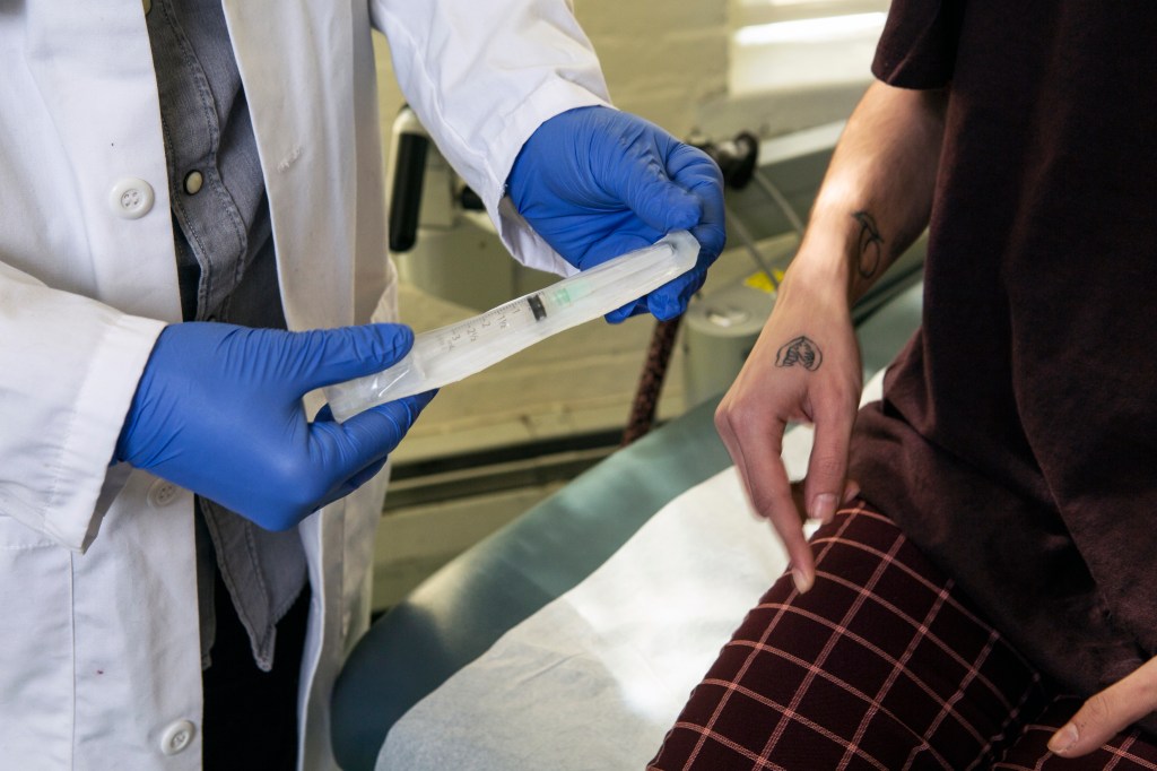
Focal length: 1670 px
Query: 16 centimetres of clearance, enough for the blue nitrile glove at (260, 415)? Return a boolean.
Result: True
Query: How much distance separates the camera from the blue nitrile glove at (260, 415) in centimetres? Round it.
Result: 89 centimetres.
